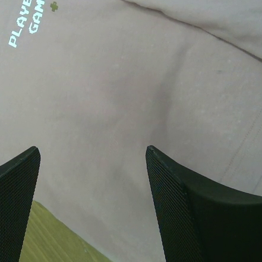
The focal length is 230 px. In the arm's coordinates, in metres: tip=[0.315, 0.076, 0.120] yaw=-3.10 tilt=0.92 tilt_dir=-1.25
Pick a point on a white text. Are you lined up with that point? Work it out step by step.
White text: pixel (34, 29)
Where the gripper would land if it went straight down: (129, 138)
Error right in the image ≈ -0.117 m
Error up in the image ≈ 0.133 m
Image right, in the arm's axes = (cos(yaw), sin(yaw)) = (cos(-3.10), sin(-3.10)) = (-0.999, -0.042)
Image up, in the arm's axes = (-sin(yaw), cos(yaw)) = (0.042, -0.999)
Move = error right · image right + error up · image up = -0.117 · (-0.999, -0.042) + 0.133 · (0.042, -0.999) = (0.122, -0.128) m
New position = tip + move = (0.315, 0.076) + (0.122, -0.128) = (0.437, -0.052) m
Distance to move = √(0.122² + (-0.128)²) = 0.177 m
Lined up (within 0.02 m)? 0.177 ≥ 0.02, so no
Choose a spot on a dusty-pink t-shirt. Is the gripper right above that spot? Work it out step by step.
Dusty-pink t-shirt: pixel (147, 84)
Where the gripper would land if it went straight down: (129, 138)
Error right in the image ≈ 0.019 m
Error up in the image ≈ 0.056 m
Image right, in the arm's axes = (cos(yaw), sin(yaw)) = (cos(-3.10), sin(-3.10)) = (-0.999, -0.042)
Image up, in the arm's axes = (-sin(yaw), cos(yaw)) = (0.042, -0.999)
Move = error right · image right + error up · image up = 0.019 · (-0.999, -0.042) + 0.056 · (0.042, -0.999) = (-0.017, -0.057) m
New position = tip + move = (0.315, 0.076) + (-0.017, -0.057) = (0.298, 0.019) m
Distance to move = √((-0.017)² + (-0.057)²) = 0.059 m
Lined up (within 0.02 m)? 0.059 ≥ 0.02, so no
